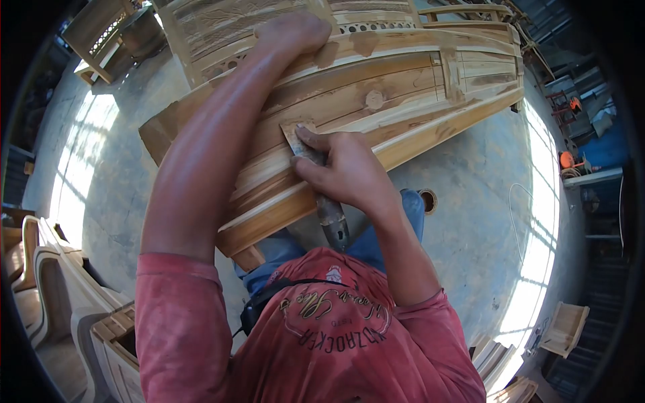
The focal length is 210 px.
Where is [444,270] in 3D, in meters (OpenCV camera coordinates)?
(0.631, 0.300, 0.886)

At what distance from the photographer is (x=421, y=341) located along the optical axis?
0.222m

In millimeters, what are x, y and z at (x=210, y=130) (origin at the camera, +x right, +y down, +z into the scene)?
(-89, -65, 142)

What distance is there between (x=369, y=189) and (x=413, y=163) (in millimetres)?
802

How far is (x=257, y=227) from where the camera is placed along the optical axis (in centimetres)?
32.1

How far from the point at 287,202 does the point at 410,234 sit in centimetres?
18.7

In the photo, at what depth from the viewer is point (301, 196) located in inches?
12.80

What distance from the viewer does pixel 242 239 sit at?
32.2cm

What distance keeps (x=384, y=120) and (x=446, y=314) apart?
1.109 feet

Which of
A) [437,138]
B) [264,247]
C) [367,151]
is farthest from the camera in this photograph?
[264,247]

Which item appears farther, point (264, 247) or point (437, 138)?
point (264, 247)

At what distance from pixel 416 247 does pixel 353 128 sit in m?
0.200

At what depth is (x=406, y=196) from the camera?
572 mm

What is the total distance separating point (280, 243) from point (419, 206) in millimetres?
408

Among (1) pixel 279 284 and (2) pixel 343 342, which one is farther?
(1) pixel 279 284

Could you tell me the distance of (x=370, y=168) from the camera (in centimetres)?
21.0

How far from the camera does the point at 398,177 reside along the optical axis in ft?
2.800

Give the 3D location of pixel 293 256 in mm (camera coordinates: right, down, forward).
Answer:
(-71, 120, 540)

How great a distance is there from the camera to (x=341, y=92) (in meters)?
0.269

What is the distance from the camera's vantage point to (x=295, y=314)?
0.956 feet

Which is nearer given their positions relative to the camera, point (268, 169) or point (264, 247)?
point (268, 169)

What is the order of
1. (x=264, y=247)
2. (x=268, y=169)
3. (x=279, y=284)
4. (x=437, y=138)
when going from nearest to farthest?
(x=268, y=169), (x=437, y=138), (x=279, y=284), (x=264, y=247)

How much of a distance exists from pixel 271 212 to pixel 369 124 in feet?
0.698
